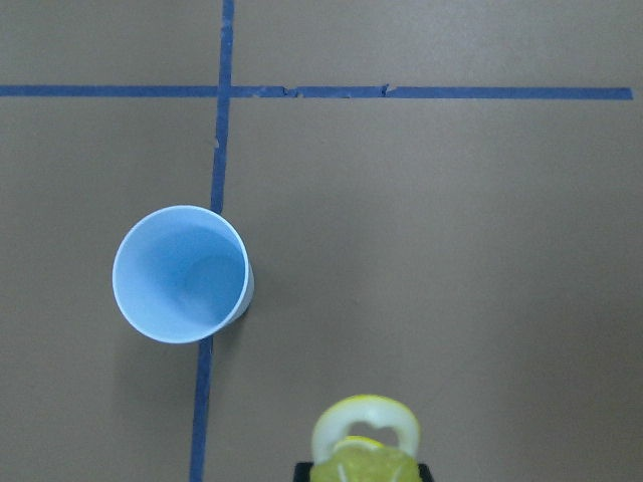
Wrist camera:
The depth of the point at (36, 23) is 15 in.
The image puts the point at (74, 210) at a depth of 14 in.
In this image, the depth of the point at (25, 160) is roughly 14 in.
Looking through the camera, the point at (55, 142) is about 14 in away.
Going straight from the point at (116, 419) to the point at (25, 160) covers 8 in.
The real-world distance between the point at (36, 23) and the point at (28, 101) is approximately 3 in.
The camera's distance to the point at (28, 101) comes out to 15 in.
